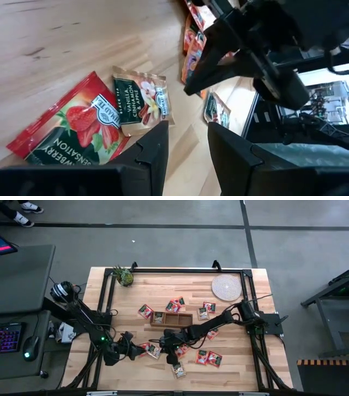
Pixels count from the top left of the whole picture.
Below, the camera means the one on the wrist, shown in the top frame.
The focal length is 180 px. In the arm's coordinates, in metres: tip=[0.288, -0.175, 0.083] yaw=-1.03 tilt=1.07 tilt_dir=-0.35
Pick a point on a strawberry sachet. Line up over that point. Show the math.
Strawberry sachet: pixel (71, 130)
Where the gripper would land: (114, 134)
Error right in the picture ≈ -0.035 m
Error up in the picture ≈ 0.001 m
Picture right, in the arm's axes = (cos(yaw), sin(yaw)) = (cos(-1.03), sin(-1.03)) = (0.515, -0.857)
Picture up, in the arm's axes = (-sin(yaw), cos(yaw)) = (0.857, 0.515)
Move = error right × picture right + error up × picture up = -0.035 × (0.515, -0.857) + 0.001 × (0.857, 0.515) = (-0.017, 0.031) m
New position = tip + move = (0.288, -0.175) + (-0.017, 0.031) = (0.271, -0.144) m
Distance to move = √((-0.017)² + 0.031²) = 0.035 m
Lined up already (within 0.02 m)? 0.035 ≥ 0.02, so no
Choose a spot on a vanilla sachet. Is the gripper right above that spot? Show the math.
Vanilla sachet: pixel (140, 102)
Where the gripper would land: (114, 134)
Error right in the picture ≈ 0.025 m
Error up in the picture ≈ 0.033 m
Picture right, in the arm's axes = (cos(yaw), sin(yaw)) = (cos(-1.03), sin(-1.03)) = (0.515, -0.857)
Picture up, in the arm's axes = (-sin(yaw), cos(yaw)) = (0.857, 0.515)
Move = error right × picture right + error up × picture up = 0.025 × (0.515, -0.857) + 0.033 × (0.857, 0.515) = (0.041, -0.004) m
New position = tip + move = (0.288, -0.175) + (0.041, -0.004) = (0.329, -0.179) m
Distance to move = √(0.041² + (-0.004)²) = 0.041 m
Lined up (within 0.02 m)? 0.041 ≥ 0.02, so no
